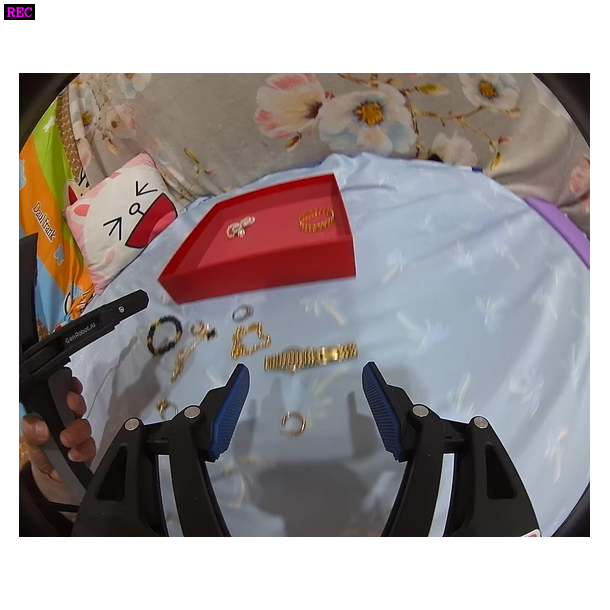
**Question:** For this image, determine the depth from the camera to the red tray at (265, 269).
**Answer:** 22.1 centimeters

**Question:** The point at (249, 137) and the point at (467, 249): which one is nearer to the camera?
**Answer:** The point at (467, 249)

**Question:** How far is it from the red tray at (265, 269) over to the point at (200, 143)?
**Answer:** 51.6 centimeters

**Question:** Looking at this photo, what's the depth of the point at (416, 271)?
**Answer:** 21.2 centimeters

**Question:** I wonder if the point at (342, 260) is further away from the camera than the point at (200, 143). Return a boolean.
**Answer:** False

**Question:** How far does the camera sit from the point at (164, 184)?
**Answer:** 51.0 centimeters

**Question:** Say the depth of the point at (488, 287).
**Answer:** 17.5 centimeters

